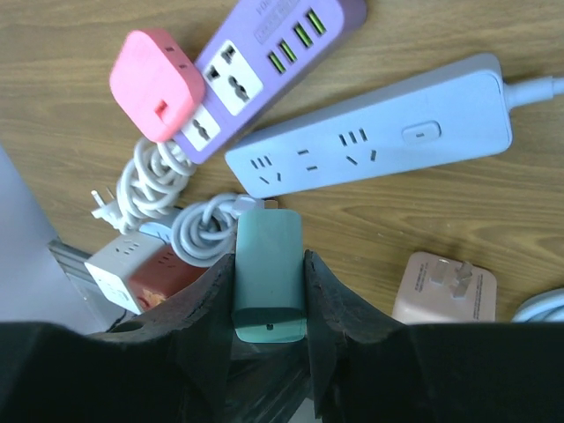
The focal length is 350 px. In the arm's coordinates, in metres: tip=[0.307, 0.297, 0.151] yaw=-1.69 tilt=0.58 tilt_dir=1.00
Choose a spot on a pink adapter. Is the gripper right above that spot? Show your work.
Pink adapter: at (157, 85)
Going straight down, the gripper lands at: (349, 169)
Error right in the image ≈ -0.124 m
Error up in the image ≈ 0.041 m
Image right, in the arm's axes = (cos(yaw), sin(yaw)) = (cos(-1.69), sin(-1.69)) = (-0.119, -0.993)
Image up, in the arm's axes = (-sin(yaw), cos(yaw)) = (0.993, -0.119)
Move = error right * image right + error up * image up = -0.124 * (-0.119, -0.993) + 0.041 * (0.993, -0.119) = (0.055, 0.118) m
Target = tip + move = (0.307, 0.297) + (0.055, 0.118) = (0.362, 0.415) m
Length of the move = sqrt(0.055^2 + 0.118^2) = 0.130 m
Lined up (within 0.02 m)? 0.130 >= 0.02, so no
